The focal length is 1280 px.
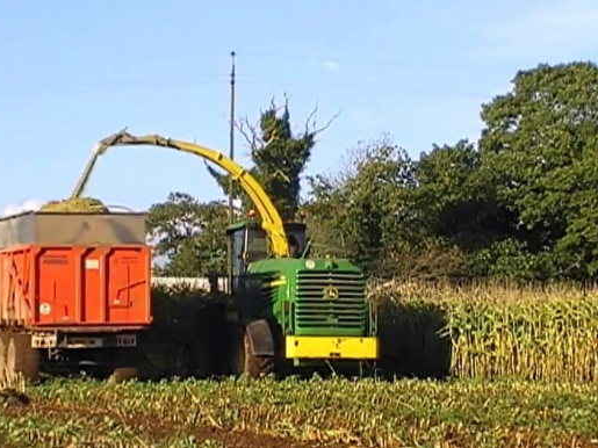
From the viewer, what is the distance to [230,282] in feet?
88.5

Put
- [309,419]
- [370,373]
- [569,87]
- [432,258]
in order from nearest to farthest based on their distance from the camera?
[309,419] → [370,373] → [432,258] → [569,87]

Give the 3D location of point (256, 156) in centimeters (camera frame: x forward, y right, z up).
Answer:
(5161, -174, 275)

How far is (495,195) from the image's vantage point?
52058mm

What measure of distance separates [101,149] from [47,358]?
7341 mm

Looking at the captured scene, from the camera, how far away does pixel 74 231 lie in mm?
22332

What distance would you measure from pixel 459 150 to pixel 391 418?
3607 centimetres

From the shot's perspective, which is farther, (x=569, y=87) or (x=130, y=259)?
(x=569, y=87)

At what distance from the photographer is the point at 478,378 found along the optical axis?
26625 mm

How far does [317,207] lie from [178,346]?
21.7 meters

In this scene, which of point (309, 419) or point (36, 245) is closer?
point (309, 419)

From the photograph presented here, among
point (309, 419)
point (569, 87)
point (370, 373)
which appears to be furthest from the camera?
point (569, 87)

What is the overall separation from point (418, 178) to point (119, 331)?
1114 inches

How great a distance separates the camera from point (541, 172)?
53196 mm

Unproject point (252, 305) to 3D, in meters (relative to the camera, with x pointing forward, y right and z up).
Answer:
(25.88, -0.94, -1.66)

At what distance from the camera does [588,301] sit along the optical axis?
27.7 meters

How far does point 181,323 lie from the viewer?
28.8 m

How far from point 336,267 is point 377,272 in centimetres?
2039

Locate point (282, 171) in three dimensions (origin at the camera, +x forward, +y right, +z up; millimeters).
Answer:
(51320, -653, 2124)

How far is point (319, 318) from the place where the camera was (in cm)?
2386

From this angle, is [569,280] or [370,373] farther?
[569,280]

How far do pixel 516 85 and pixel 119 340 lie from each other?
130ft

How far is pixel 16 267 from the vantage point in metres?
22.5
